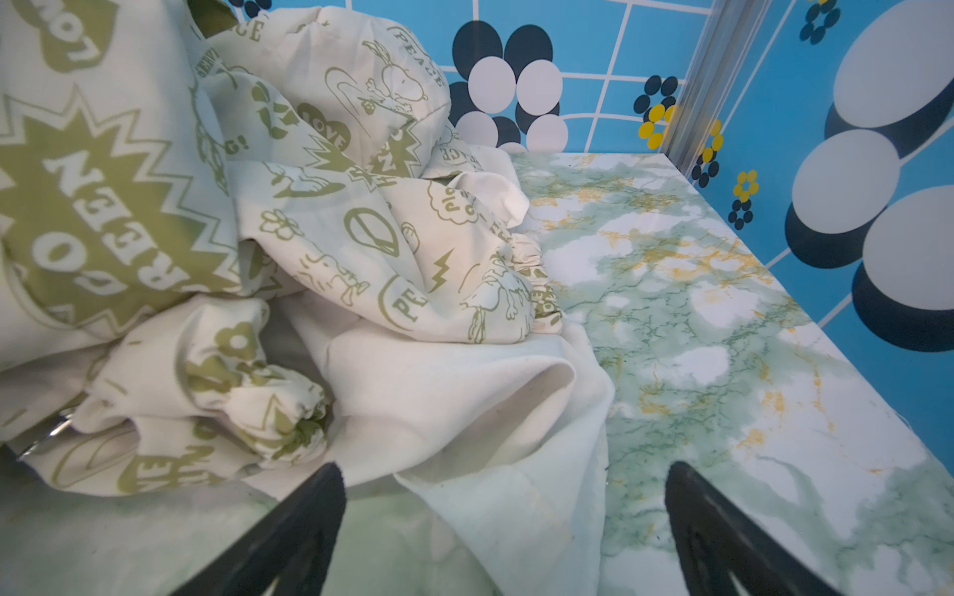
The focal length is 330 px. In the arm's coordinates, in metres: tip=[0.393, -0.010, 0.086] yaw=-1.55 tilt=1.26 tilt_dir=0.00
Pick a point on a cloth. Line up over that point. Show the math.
Cloth: at (263, 257)
Spot straight below the gripper: (493, 506)
Offset right in the image ≈ -0.091 m
Offset up in the image ≈ 0.067 m
Image right, in the arm's axes = (cos(yaw), sin(yaw)) = (cos(-1.55), sin(-1.55)) = (0.021, -1.000)
Image up, in the arm's axes = (-sin(yaw), cos(yaw)) = (1.000, 0.021)
Move = offset right × image right + offset up × image up = -0.091 × (0.021, -1.000) + 0.067 × (1.000, 0.021) = (0.065, 0.092) m
Goal = tip + move = (0.393, -0.010) + (0.065, 0.092) = (0.458, 0.082) m
Distance to move = √(0.065² + 0.092²) = 0.113 m
Lined up before moving (within 0.02 m)? 0.113 ≥ 0.02, so no
